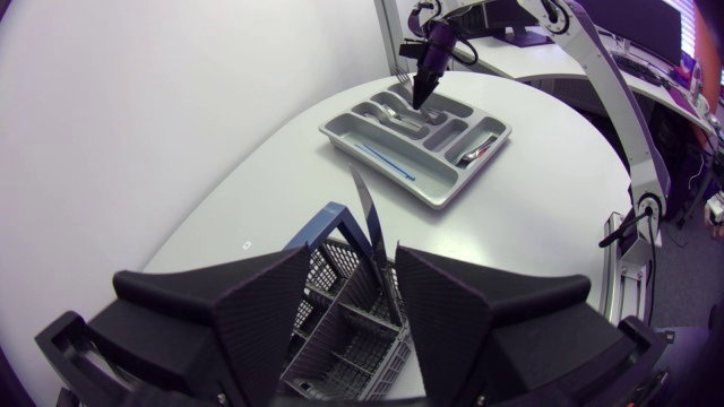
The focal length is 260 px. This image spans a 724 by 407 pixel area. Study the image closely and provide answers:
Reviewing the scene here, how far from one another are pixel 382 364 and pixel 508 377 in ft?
0.627

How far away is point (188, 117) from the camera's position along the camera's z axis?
55.6 centimetres

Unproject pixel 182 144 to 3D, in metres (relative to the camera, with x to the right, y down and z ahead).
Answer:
(-0.442, -0.106, 0.563)

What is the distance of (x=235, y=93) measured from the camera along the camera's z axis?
2.133 ft

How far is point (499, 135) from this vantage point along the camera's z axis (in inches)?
19.31

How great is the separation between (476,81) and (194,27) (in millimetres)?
844

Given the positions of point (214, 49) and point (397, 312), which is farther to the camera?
point (214, 49)

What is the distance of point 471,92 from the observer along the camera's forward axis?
2.183 feet

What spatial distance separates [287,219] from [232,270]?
1.462 feet

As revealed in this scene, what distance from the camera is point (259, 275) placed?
6.0 cm

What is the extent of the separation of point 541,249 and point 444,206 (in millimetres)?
179

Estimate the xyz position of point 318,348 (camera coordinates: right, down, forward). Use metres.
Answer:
(-0.034, 0.169, 0.224)

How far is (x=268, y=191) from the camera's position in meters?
0.575

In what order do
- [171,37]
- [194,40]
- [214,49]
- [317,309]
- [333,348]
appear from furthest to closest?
[214,49]
[194,40]
[171,37]
[317,309]
[333,348]

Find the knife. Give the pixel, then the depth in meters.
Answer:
(373, 225), 0.236 meters

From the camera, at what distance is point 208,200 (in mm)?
618

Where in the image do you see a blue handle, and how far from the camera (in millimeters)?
(328, 225), 183 millimeters

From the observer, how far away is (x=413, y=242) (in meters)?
0.388

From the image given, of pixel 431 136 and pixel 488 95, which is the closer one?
pixel 431 136
